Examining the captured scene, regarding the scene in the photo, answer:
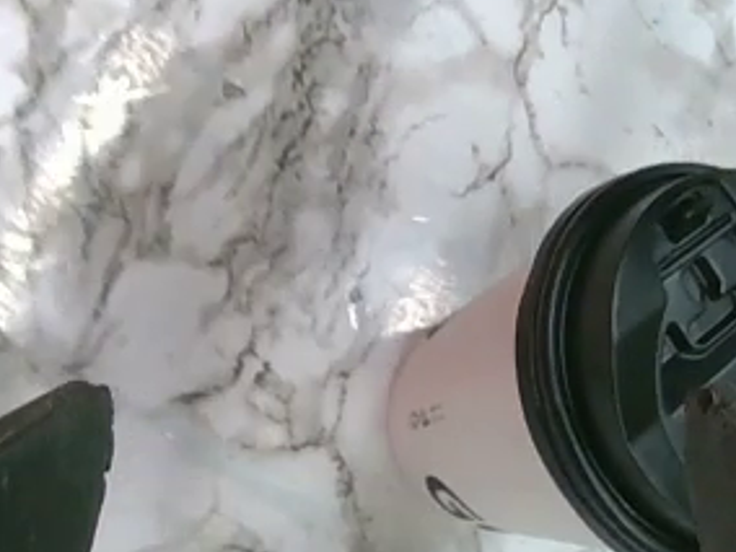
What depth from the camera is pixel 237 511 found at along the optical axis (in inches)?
10.78

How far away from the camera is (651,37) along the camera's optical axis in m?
0.373

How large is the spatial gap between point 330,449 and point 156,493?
0.162 ft

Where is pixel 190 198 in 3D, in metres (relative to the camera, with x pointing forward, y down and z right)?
(0.290, -0.022, -0.050)

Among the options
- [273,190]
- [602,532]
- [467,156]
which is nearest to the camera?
[602,532]

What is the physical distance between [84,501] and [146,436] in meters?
0.130

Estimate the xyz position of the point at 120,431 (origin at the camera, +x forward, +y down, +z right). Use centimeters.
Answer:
(26.8, 4.0, -6.4)

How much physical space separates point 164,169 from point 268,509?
0.323ft

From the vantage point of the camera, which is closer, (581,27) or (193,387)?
(193,387)

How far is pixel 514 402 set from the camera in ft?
0.687

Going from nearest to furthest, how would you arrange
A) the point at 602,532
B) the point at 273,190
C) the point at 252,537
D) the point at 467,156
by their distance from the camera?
the point at 602,532 < the point at 252,537 < the point at 273,190 < the point at 467,156

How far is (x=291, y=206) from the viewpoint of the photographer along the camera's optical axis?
301 millimetres

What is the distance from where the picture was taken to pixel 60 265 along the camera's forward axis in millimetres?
273

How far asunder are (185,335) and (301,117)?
0.077 meters

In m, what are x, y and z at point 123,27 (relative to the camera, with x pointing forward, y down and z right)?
(0.295, -0.071, -0.070)

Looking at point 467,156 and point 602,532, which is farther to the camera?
point 467,156

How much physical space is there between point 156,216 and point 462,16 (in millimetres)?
128

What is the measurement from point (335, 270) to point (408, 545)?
0.270 ft

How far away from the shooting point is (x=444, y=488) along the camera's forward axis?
0.882ft

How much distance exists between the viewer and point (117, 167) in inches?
11.22

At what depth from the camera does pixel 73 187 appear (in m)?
0.279

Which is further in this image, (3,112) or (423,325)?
(423,325)

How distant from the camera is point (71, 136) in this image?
28.2 cm
